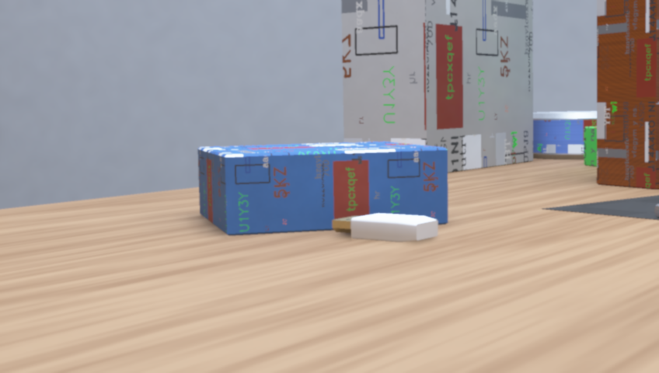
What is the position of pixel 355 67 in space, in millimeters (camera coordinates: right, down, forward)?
(17, -76, 644)

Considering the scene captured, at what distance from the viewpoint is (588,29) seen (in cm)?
305.8

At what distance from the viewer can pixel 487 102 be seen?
0.68 metres

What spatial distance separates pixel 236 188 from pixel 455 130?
315 millimetres

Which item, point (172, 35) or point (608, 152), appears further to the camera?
point (172, 35)

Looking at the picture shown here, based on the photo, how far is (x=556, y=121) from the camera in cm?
75.5

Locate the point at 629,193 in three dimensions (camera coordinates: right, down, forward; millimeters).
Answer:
(144, 3, 484)

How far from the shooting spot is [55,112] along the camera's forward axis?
296.9 centimetres

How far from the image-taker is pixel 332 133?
9.941ft

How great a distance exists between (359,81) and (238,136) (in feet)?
7.83

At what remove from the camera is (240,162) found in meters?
0.35

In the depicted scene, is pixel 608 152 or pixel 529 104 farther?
pixel 529 104

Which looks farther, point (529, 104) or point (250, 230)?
point (529, 104)

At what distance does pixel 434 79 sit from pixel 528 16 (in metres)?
0.14

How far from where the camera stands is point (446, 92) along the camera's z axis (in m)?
0.64

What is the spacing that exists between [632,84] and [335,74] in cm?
252.9

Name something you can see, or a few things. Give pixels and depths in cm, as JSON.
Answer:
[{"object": "box", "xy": [319, 184], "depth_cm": 36.1}]

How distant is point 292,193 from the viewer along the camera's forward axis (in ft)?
1.18
